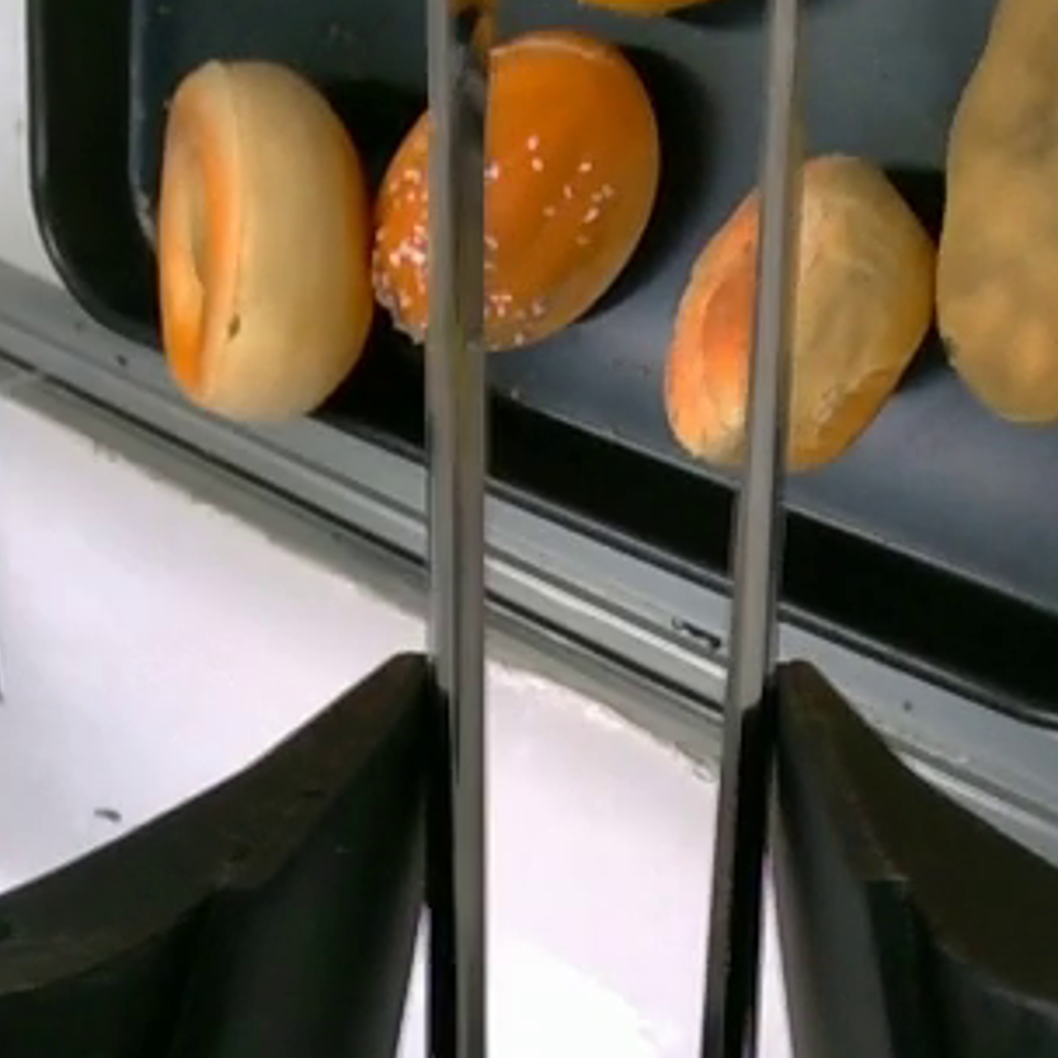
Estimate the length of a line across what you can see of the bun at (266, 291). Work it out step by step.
Real size: about 7.9 cm
Opposite edges: (266, 64), (266, 419)
Apparent size = 419 - 64 = 355 px
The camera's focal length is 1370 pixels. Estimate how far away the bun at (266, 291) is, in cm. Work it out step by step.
Depth = focal length * real size / apparent size = 1370 * 7.9 / 355 = 30.5 cm
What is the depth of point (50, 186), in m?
0.39
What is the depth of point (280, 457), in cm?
40.7
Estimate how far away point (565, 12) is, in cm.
31.0
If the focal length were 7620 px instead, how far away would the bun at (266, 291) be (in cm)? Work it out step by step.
Depth = focal length * real size / apparent size = 7620 * 7.9 / 355 = 169.6 cm
